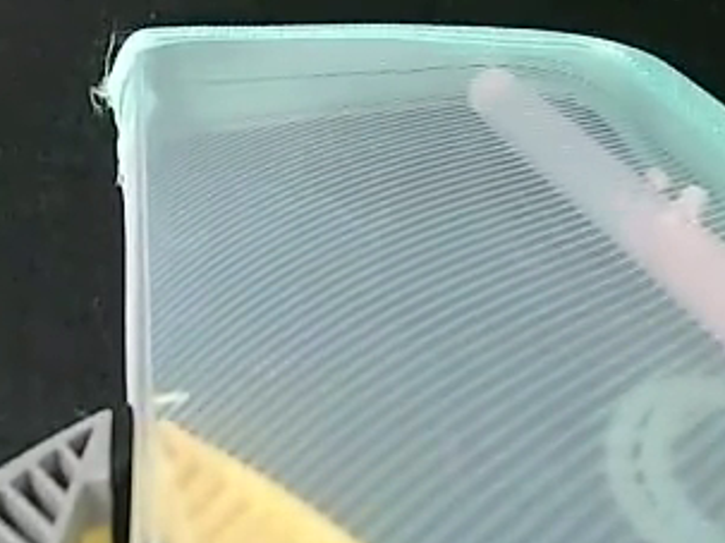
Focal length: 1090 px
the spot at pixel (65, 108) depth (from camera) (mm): 222
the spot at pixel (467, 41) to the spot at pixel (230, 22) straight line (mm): 48
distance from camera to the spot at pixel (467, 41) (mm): 228
